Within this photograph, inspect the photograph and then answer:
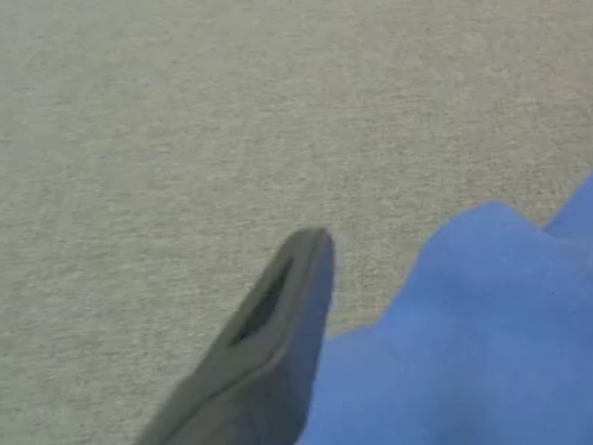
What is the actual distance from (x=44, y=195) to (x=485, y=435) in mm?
175

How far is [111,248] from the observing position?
0.241 meters

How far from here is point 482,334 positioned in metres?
0.177

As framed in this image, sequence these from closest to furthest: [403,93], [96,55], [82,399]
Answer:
[82,399] < [403,93] < [96,55]

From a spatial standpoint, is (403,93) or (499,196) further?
(403,93)

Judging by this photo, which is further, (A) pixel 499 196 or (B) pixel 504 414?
(A) pixel 499 196

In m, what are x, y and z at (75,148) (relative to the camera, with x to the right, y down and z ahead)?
(-0.078, -0.028, 0.282)

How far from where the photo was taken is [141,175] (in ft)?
0.860

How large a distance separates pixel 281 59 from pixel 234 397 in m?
0.233

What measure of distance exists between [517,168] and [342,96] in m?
0.078

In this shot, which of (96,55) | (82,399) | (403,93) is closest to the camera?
(82,399)

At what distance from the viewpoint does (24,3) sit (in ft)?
1.283

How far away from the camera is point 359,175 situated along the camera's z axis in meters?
0.235

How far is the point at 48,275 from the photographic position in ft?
0.790

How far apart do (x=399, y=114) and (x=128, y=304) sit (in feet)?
0.350

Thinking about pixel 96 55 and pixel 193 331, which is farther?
pixel 96 55

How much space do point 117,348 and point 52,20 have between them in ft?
0.696

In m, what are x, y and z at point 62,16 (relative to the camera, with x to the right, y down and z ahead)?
(-0.111, -0.101, 0.371)

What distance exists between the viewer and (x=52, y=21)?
0.368 metres

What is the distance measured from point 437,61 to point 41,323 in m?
0.160

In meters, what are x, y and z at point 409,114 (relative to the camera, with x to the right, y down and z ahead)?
(0.040, -0.039, 0.252)

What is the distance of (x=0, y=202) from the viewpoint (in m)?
0.271

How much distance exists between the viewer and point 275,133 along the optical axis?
262 mm
